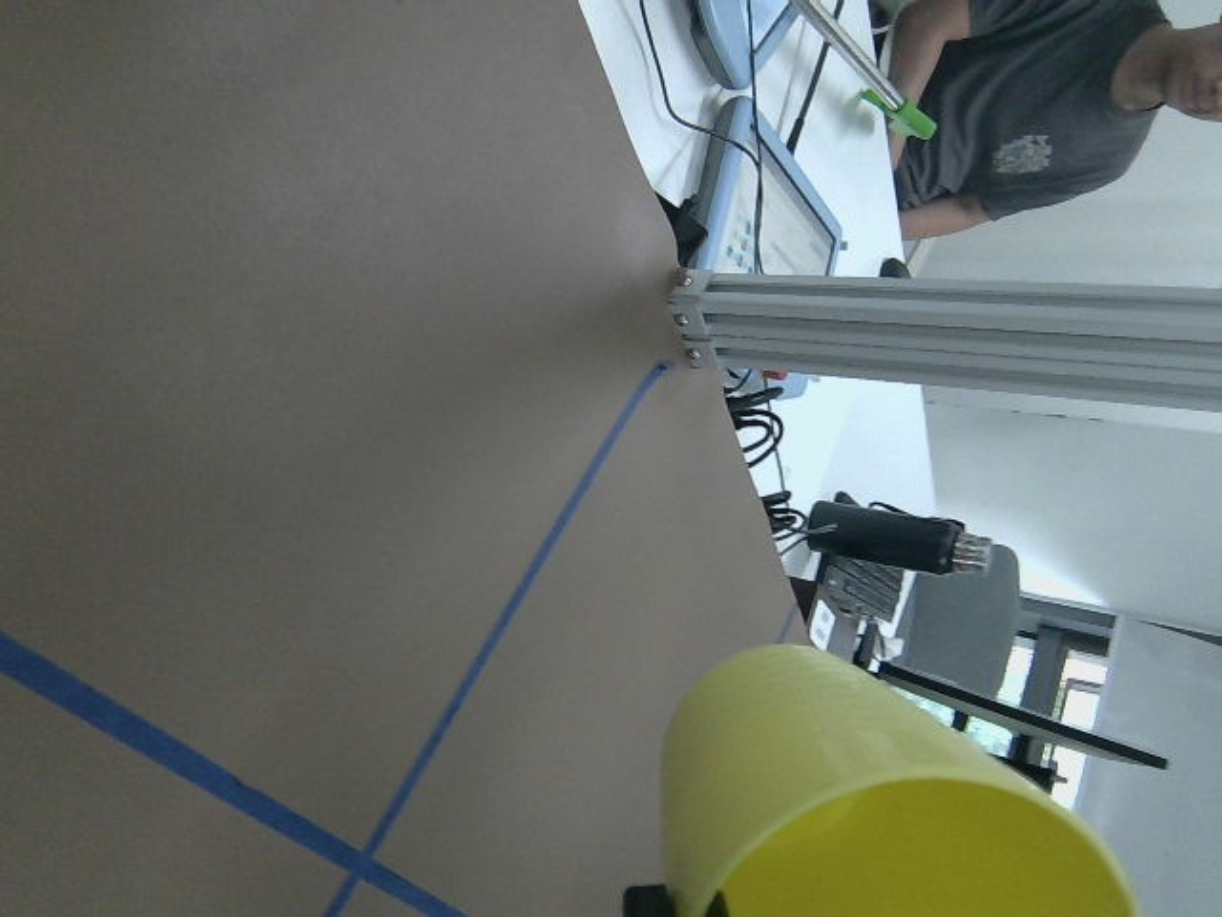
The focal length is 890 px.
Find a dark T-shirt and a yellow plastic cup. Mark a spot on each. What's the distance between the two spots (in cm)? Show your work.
Dark T-shirt: at (1033, 132), depth ≈ 160.2 cm
Yellow plastic cup: at (821, 797), depth ≈ 15.8 cm
Difference in the image plane ≈ 97.9 cm
Depth difference = 160.2 − 15.8 = 144.4 cm
Straight-line distance = √(difference in the image plane² + depth difference²) = √(97.9² + 144.4²) = 174.5 cm
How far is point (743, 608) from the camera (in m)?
0.784
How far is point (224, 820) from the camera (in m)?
0.357
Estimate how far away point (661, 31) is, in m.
0.721
